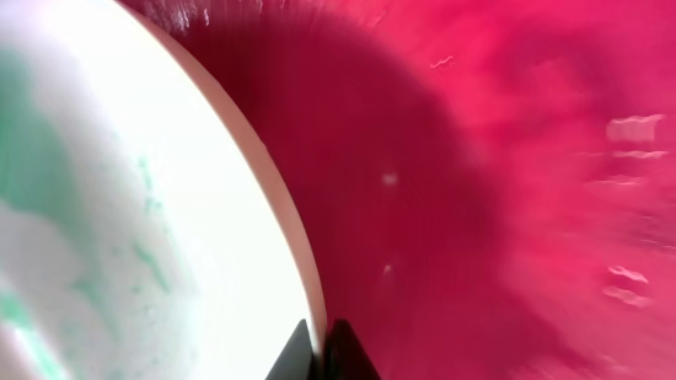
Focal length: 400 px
Pixel [70, 101] lies at roughly 0.11 metres from the camera.
The depth of pixel [122, 21] is 0.10 metres.
By my estimate, pixel [547, 51] is 0.10 metres from the camera.
